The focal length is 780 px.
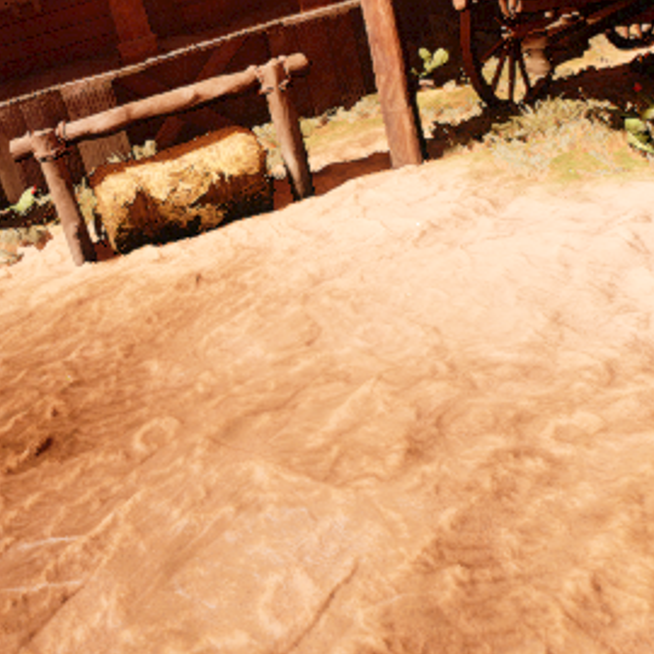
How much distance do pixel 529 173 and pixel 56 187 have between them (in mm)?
2805

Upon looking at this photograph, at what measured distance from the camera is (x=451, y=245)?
3982 millimetres

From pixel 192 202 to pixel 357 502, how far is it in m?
2.87

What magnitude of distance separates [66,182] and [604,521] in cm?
357

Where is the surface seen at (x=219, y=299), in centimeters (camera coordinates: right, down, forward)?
(-57, -15, 396)

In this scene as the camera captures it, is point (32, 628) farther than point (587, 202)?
No

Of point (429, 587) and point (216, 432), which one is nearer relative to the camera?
point (429, 587)

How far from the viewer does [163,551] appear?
2376 millimetres

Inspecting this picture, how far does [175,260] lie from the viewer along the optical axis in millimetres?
4512

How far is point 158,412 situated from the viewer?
10.0ft

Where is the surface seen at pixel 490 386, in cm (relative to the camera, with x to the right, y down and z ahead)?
(52, 18, 286)

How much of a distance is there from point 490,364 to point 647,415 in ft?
1.79

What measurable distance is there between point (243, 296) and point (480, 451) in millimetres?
1688

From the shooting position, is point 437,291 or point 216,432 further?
point 437,291

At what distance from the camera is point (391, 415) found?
2786mm

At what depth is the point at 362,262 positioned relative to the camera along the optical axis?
3.98 m

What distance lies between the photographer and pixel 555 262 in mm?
3565

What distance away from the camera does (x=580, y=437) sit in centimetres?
252

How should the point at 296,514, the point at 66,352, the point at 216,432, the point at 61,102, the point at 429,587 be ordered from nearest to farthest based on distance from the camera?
the point at 429,587, the point at 296,514, the point at 216,432, the point at 66,352, the point at 61,102

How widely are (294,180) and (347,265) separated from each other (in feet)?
4.10

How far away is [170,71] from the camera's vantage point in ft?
21.8

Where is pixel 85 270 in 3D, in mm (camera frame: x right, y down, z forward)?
(-1544, -365, 4745)

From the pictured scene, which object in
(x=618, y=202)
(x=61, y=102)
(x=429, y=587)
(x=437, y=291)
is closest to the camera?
(x=429, y=587)
